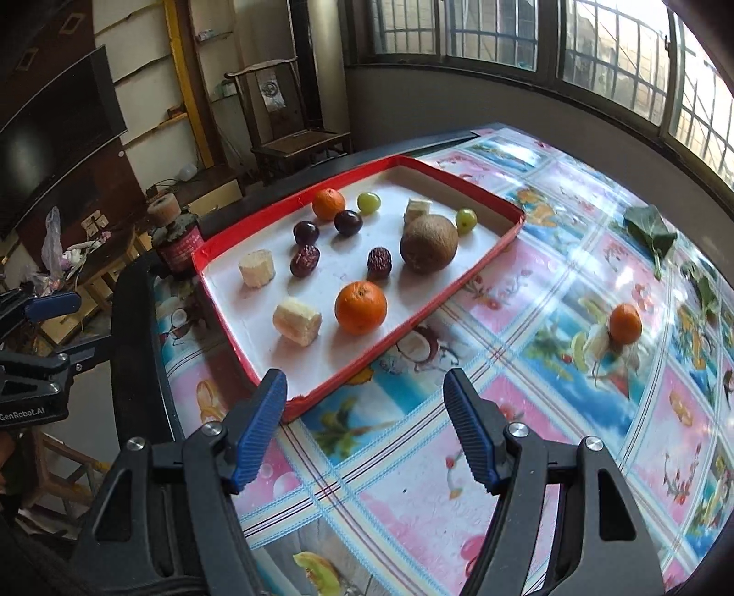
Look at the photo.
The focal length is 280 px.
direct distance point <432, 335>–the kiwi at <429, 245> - 69 millimetres
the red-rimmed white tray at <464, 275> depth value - 200 millimetres
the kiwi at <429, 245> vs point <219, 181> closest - the kiwi at <429, 245>
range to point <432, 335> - 204 millimetres
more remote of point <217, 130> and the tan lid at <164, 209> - point <217, 130>
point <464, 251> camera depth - 256 millimetres
